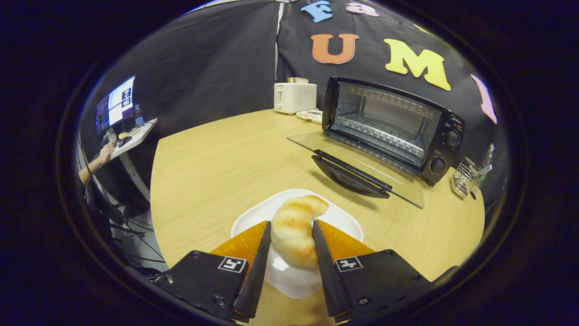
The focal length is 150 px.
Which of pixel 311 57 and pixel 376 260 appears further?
pixel 311 57

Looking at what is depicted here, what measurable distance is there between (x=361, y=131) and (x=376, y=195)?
28.8 centimetres

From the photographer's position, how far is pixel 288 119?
54.7cm

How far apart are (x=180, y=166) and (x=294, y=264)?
0.308 metres

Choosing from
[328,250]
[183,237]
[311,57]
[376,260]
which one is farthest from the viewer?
[311,57]

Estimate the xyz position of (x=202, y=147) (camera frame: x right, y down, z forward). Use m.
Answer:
(-0.234, -0.057, 0.335)

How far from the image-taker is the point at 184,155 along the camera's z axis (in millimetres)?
295

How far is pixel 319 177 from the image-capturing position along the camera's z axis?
0.842 ft

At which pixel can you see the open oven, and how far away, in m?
[389,129], 0.425 m

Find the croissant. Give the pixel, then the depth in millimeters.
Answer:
[294,228], 121 millimeters

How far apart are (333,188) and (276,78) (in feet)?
3.216

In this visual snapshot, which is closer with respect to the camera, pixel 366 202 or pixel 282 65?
pixel 366 202

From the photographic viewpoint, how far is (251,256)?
78mm

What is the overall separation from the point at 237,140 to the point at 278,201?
25.8 cm

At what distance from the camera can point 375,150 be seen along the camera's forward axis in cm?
32.2

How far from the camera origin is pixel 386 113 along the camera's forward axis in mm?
431

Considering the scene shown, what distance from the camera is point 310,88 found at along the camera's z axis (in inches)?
24.22

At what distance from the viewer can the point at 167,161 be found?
27.1 cm

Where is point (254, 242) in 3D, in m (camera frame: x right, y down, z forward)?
(-0.028, 0.069, 0.099)
